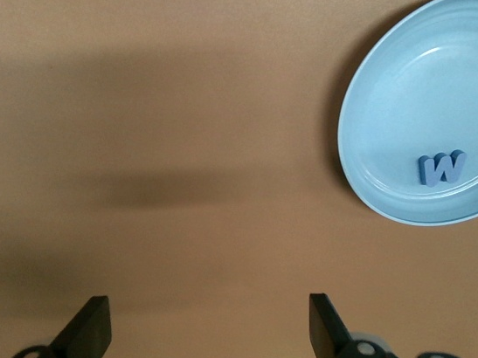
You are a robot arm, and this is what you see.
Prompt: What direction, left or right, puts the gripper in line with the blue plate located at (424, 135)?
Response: right

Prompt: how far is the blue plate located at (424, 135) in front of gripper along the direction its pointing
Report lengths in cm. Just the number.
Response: 14.2

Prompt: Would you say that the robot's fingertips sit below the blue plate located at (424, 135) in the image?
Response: yes

